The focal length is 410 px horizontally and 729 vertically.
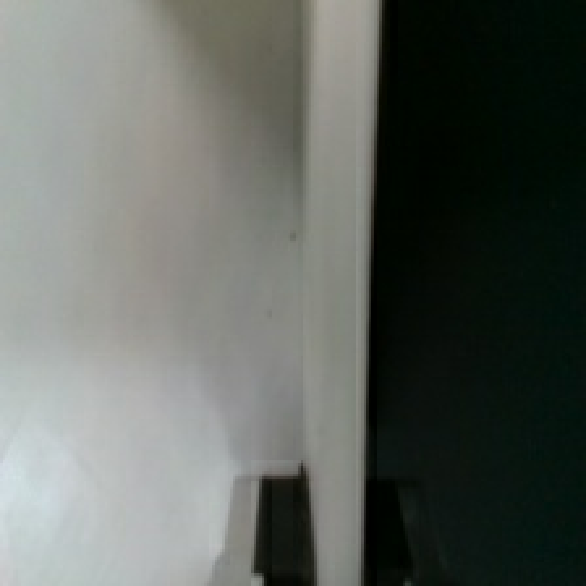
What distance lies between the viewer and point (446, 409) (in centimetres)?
10.2
